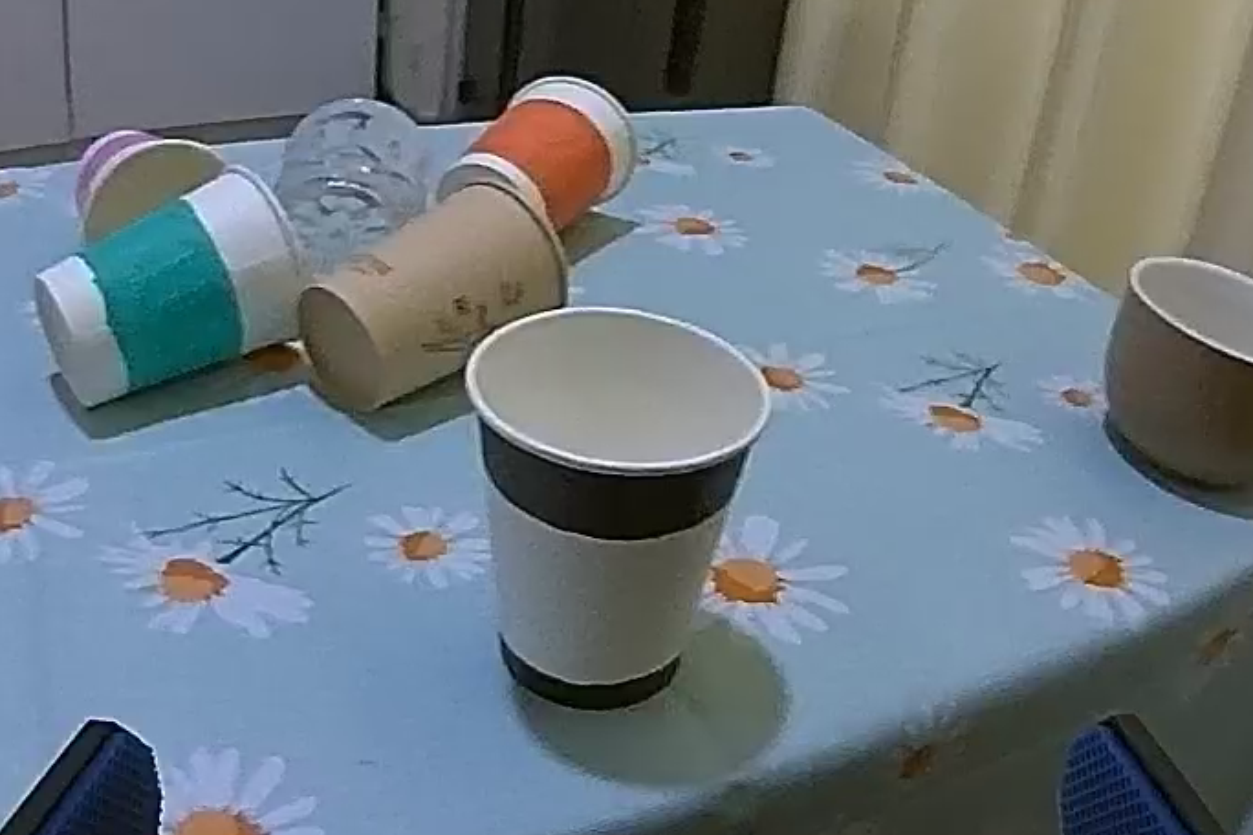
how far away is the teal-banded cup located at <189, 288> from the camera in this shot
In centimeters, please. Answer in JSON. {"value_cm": 38.6}
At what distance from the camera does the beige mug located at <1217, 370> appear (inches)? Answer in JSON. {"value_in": 15.6}
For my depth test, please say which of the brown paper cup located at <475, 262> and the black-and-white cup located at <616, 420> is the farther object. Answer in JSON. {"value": "brown paper cup"}
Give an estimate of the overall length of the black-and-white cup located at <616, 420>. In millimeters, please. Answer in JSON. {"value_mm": 106}
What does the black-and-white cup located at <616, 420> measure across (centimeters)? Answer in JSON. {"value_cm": 6.0}
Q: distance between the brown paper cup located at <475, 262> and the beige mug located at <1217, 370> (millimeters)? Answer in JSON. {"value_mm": 288}
